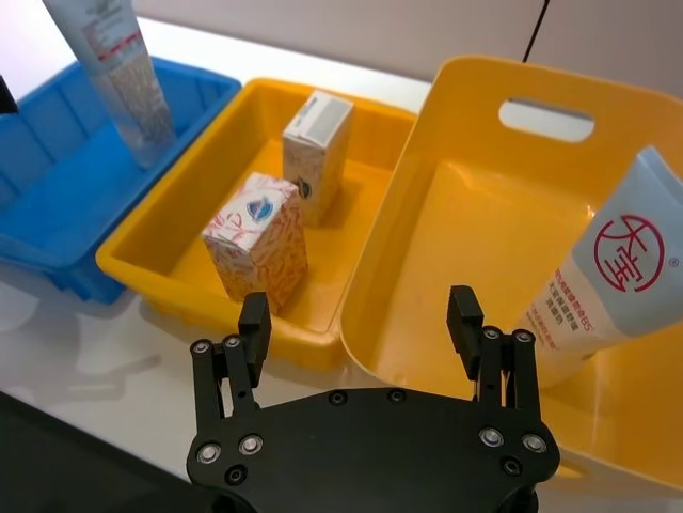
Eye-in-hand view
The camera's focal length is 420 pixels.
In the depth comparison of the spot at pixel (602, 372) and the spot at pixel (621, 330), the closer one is the spot at pixel (621, 330).
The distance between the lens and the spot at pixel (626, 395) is 28.6 centimeters.
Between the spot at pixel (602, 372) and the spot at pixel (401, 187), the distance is 20.6 centimeters.
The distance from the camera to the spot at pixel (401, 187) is 31.5 centimeters.
